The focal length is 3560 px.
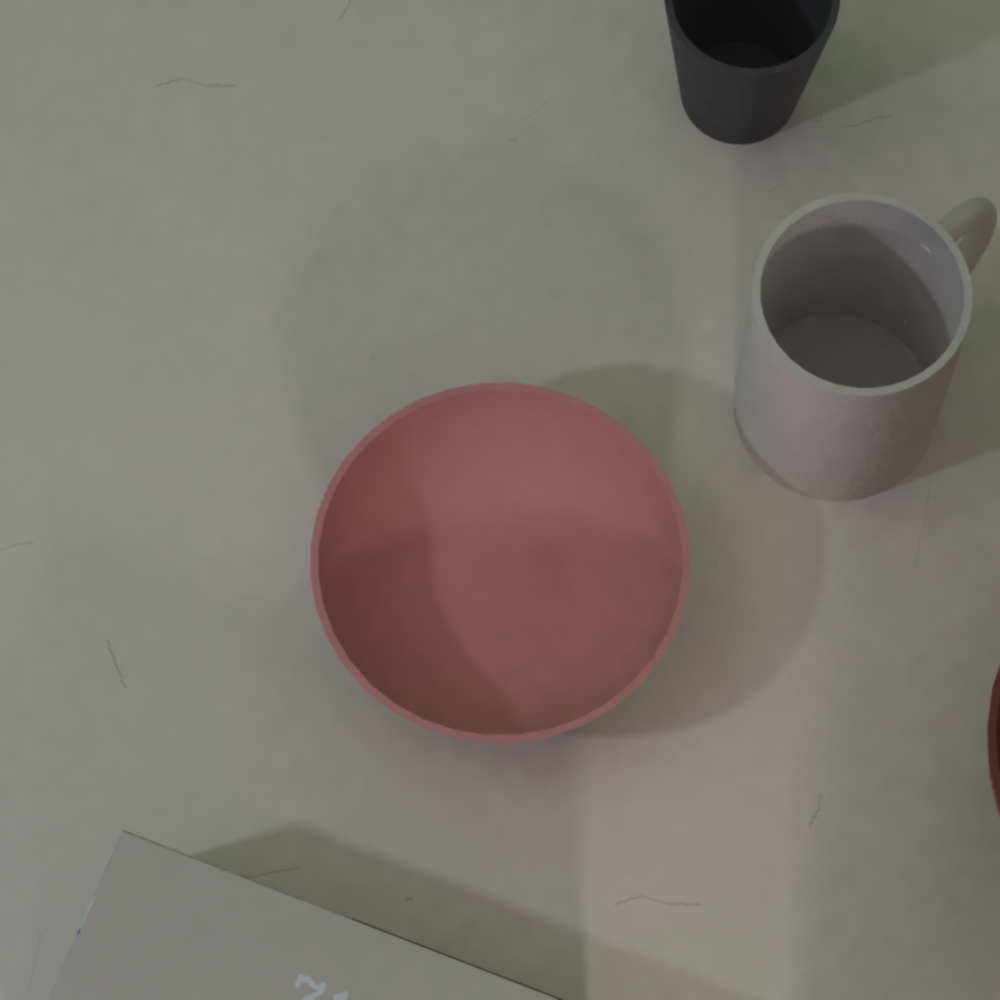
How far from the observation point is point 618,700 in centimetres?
128.9

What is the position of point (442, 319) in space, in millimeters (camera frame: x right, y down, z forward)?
(-22, -70, 1387)

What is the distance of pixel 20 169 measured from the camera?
1.409 meters

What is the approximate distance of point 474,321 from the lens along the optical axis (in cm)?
138.6

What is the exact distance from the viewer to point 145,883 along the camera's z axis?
124.8 centimetres

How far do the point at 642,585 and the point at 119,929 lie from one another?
0.238m

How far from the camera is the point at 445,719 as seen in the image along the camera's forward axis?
130.6 cm

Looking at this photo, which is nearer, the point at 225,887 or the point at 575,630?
the point at 225,887

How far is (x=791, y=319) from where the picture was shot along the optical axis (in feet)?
4.518

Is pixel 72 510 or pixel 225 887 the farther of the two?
pixel 72 510

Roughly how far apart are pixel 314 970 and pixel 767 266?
0.301m

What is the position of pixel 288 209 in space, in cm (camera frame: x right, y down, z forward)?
(-8.3, -11.4, 140.3)

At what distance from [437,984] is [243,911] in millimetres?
73

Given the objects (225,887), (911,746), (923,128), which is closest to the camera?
(225,887)

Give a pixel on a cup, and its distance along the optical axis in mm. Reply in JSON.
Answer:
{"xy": [746, 43], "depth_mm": 1422}

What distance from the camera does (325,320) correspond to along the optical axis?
1.387 m

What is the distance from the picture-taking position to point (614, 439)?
1.329 m

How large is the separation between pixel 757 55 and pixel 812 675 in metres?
0.258
